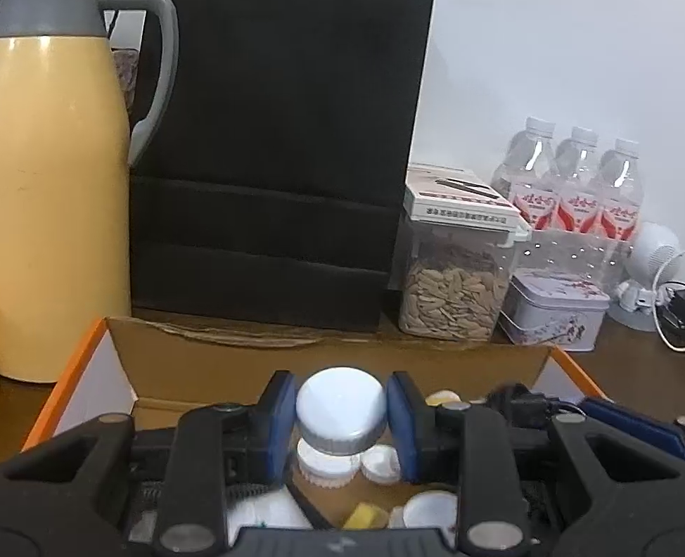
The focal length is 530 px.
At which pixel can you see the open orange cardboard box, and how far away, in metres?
[65, 389], 0.246 metres

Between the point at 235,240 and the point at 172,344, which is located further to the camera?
the point at 235,240

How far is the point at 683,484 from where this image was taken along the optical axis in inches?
2.53

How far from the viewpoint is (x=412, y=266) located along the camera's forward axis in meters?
0.49

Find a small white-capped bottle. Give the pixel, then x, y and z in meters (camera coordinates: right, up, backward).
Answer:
(339,415), at (-0.001, -0.039, -0.146)

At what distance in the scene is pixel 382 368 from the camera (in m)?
0.36

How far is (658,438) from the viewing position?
0.15 meters

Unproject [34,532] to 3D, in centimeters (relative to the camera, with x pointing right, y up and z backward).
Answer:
(-4.0, -3.4, -5.5)

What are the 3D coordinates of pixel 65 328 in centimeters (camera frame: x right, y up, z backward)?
(-20.1, -3.8, -34.3)

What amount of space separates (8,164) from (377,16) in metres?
0.31

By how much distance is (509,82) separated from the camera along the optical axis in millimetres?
548

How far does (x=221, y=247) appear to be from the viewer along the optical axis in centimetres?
48.0

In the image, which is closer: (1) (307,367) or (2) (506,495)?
(2) (506,495)

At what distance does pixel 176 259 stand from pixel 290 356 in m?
0.19

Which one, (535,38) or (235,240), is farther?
(535,38)

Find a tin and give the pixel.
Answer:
(554, 310)

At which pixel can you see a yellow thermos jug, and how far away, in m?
(47, 201), 0.307 m

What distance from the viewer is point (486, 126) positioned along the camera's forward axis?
567mm

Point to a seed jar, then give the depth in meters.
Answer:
(453,285), 0.493 meters

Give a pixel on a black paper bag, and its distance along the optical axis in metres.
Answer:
(276, 152), 0.454 metres

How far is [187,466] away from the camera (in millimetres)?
79

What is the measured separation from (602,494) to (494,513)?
1.7 cm

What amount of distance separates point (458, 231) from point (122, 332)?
29.2cm
